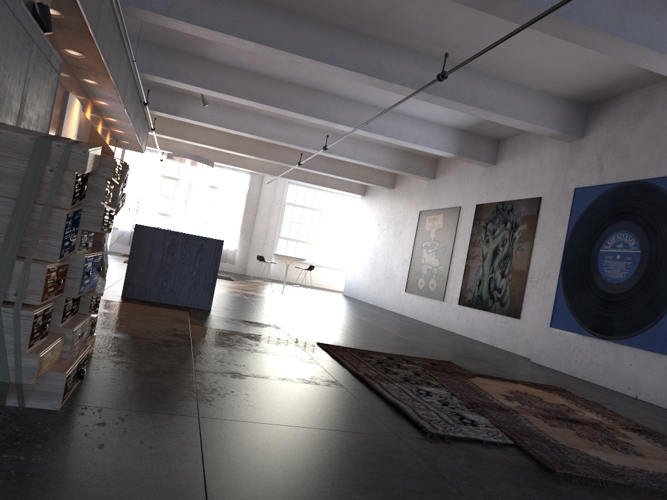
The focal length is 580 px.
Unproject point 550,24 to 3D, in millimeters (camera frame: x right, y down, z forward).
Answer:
(1788, -2221, 5377)

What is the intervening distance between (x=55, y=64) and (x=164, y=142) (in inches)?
546

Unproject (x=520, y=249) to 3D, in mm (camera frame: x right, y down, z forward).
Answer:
(2852, -239, 10151)

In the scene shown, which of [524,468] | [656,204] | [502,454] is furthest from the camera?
[656,204]

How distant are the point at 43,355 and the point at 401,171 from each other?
39.8 feet

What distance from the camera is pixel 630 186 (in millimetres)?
7556

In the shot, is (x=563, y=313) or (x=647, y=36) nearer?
(x=647, y=36)

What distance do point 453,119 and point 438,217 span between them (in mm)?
3411

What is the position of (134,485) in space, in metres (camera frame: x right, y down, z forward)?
(-0.78, 0.78, 2.01)

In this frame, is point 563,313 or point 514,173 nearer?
point 563,313

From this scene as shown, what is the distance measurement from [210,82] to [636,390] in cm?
803

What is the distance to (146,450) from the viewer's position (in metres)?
2.34

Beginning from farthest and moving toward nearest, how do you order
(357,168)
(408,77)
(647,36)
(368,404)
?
(357,168)
(408,77)
(647,36)
(368,404)

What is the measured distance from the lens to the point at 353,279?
1927 centimetres

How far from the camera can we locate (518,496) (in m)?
2.62

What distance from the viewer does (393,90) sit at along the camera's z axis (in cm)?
811

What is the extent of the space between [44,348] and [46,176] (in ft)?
2.58

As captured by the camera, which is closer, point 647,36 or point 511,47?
point 647,36

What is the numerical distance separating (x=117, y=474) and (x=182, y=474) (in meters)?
0.23

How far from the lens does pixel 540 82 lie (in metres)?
8.13

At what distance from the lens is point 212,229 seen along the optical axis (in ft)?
69.3

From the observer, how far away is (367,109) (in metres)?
10.7

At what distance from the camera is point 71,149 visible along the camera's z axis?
2.69 metres
